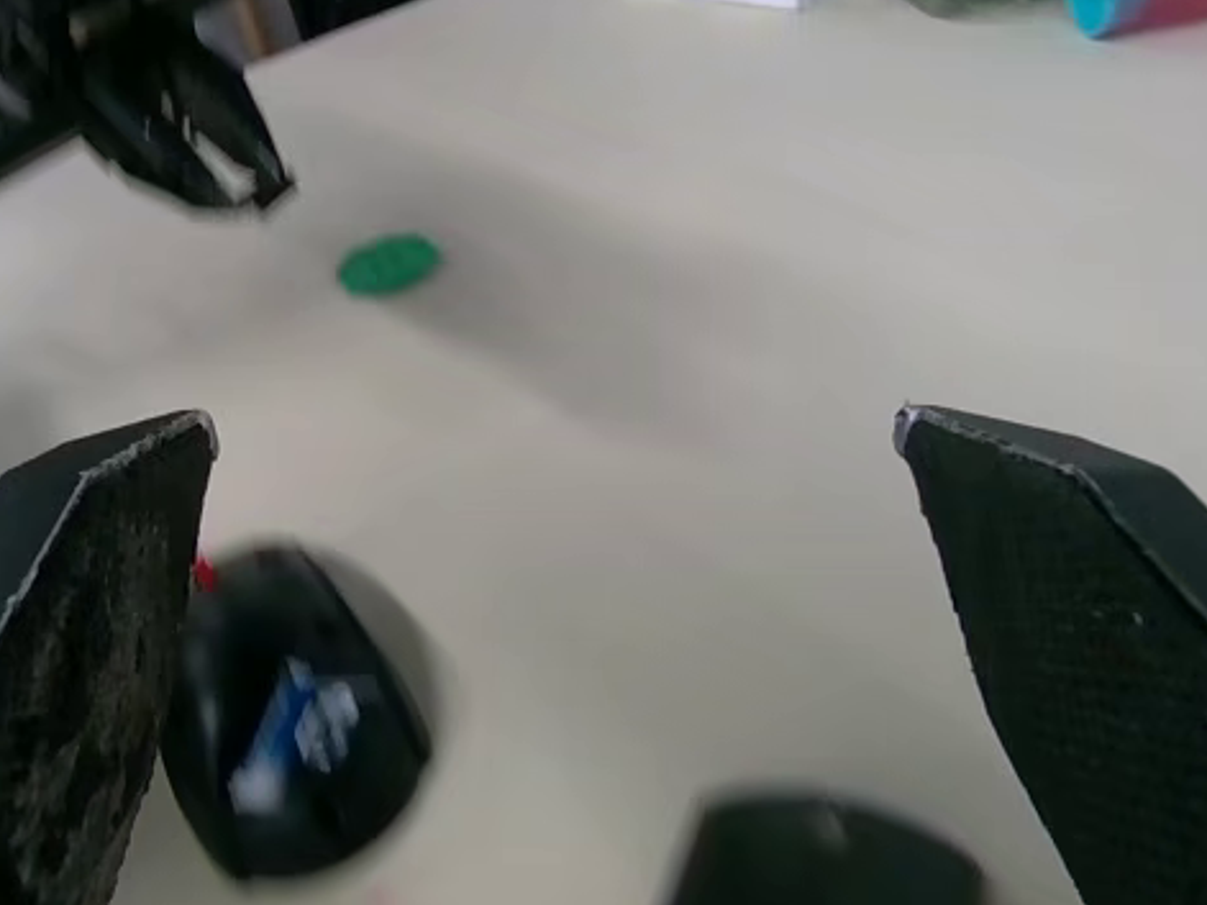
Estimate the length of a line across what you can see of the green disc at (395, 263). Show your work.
Actual span ≈ 4.8 cm
Edge pixels: (338, 278), (440, 253)
Apparent span = √((440 - 338)² + (278 - 253)²) = 105 px
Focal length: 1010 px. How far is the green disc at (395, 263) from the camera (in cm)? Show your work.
Distance = focal length × actual span / apparent span = 1010 × 4.8 / 105 = 46.2 cm
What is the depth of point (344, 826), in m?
0.227
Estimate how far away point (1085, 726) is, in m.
0.072
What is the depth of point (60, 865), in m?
0.065
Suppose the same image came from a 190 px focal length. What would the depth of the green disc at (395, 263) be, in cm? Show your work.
Distance = focal length × actual span / apparent span = 190 × 4.8 / 105 = 8.7 cm
